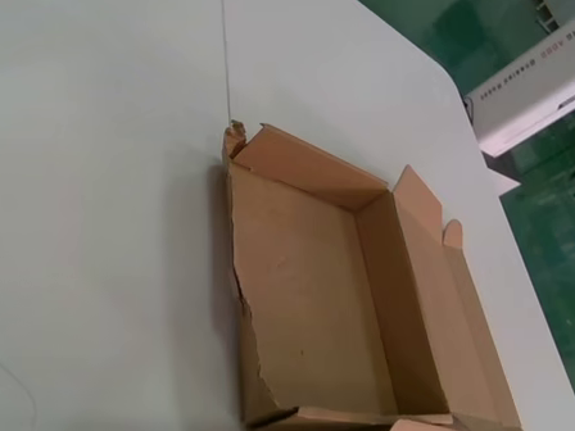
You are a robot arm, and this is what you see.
- more remote of the surface at 120,368 and the surface at 537,113: surface at 537,113
- depth of the surface at 390,195 (centimeters): 52.5
- sensor-to-surface at 27,108 distance (centimeters): 36.2
- measured depth of the surface at 460,420 (centimeters): 41.1
- the surface at 476,334/the surface at 139,407 closer to camera: surface at 139,407
- straight-line distance the surface at 537,113 to the surface at 27,108 (centimeters): 206.8
